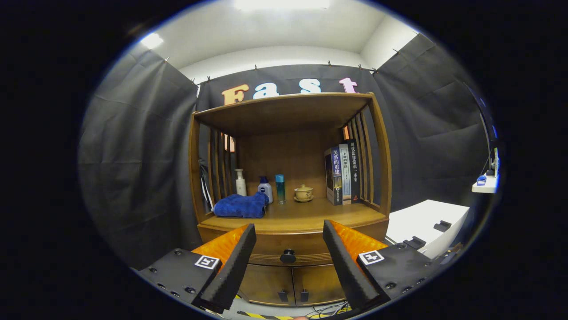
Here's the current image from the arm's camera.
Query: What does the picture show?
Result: A fisheye view of a two-jawed gripper facing a wooden cabinet that holds a cloth, bottles, a lidded cup and books, with dark curtains around it.
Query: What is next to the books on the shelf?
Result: A small lidded cup
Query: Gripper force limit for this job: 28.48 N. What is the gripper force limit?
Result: The gripper force limit is 28.48 N.
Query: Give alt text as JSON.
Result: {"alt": "Gripper in front of a wooden cabinet with bottles, books and a blue cloth"}
Query: is the dark round knob at pixel (288, 256) behind the small lidded cup at pixel (304, 193) depth-wise
Format: JSON
Result: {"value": false}
